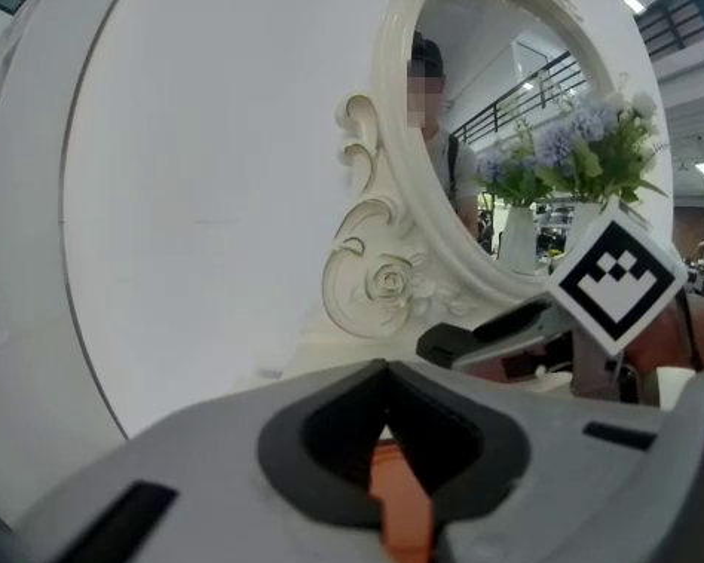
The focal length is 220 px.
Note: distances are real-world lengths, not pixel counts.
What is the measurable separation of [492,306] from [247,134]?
1.490 feet

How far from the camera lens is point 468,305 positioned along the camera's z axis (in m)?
0.29

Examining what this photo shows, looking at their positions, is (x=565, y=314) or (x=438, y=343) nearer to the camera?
(x=565, y=314)

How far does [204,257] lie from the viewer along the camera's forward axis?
1.225 feet

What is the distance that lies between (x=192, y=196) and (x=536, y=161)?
54.1 cm

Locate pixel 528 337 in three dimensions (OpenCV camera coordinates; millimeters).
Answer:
(129, 47, 137)

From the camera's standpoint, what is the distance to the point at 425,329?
11.83 inches

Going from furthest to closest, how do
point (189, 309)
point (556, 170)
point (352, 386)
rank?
1. point (189, 309)
2. point (556, 170)
3. point (352, 386)

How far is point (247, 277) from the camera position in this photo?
36.8cm

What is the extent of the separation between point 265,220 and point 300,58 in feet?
0.82

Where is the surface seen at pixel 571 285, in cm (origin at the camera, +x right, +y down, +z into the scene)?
(13.1, 0.7, 9.8)

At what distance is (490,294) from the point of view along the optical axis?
0.906 ft

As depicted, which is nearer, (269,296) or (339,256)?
(339,256)

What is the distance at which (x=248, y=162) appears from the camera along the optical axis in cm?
30.9

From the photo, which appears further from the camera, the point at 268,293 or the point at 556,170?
the point at 268,293

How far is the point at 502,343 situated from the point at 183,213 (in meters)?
0.50

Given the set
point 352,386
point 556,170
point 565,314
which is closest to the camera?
point 352,386

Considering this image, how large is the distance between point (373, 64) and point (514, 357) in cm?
35.4

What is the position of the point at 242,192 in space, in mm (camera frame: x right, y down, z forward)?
(-176, -135, 326)

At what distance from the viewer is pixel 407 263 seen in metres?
0.27

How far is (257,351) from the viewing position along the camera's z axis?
40.9 cm

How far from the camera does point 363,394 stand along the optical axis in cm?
9.1

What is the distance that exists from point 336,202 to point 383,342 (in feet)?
0.66
